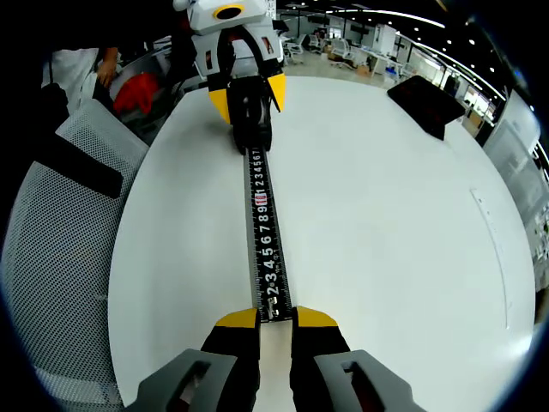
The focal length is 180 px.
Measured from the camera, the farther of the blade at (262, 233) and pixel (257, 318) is the blade at (262, 233).
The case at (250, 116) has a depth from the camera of 18.5 centimeters.
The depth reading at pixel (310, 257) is 14.3 centimeters.
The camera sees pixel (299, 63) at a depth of 260.0 centimeters.
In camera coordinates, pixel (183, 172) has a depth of 19.2 centimeters.
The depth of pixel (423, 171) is 19.1 centimeters.
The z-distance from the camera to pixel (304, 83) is 33.4 centimeters.
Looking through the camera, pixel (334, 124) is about 23.1 centimeters away.
